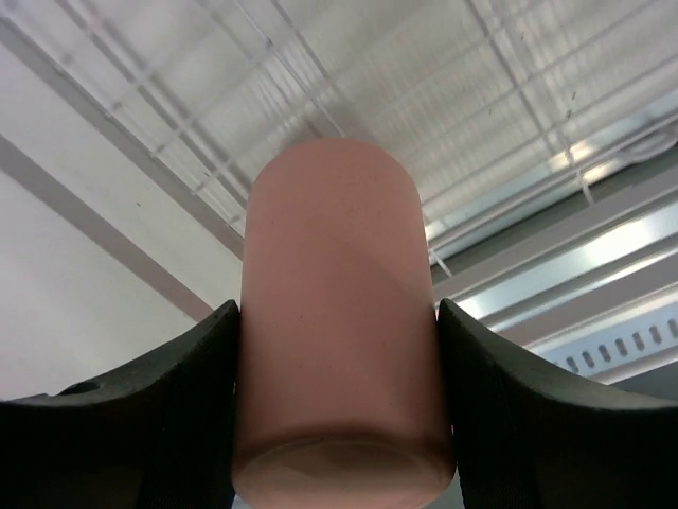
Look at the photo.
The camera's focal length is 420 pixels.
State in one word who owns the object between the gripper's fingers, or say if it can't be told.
Unknown
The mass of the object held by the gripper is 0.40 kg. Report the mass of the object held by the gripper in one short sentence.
The held object has a mass of 0.40 kg.
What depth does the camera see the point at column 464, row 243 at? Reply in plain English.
As far as I can tell, the point at column 464, row 243 is 0.255 m from the camera.
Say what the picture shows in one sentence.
The picture shows a gripper with dark fingers holding a plain pinkish cup-like object over a white wire rack.
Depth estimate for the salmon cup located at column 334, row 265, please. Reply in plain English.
The photo places the salmon cup located at column 334, row 265 at a depth of 0.135 m.
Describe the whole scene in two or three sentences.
A smooth pinkish cup-like object is held between two dark gripper fingers at the bottom of the view. Behind it is a white wire rack, with pale panels and shiny metallic rails running diagonally around it.
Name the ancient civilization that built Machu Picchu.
The Inca
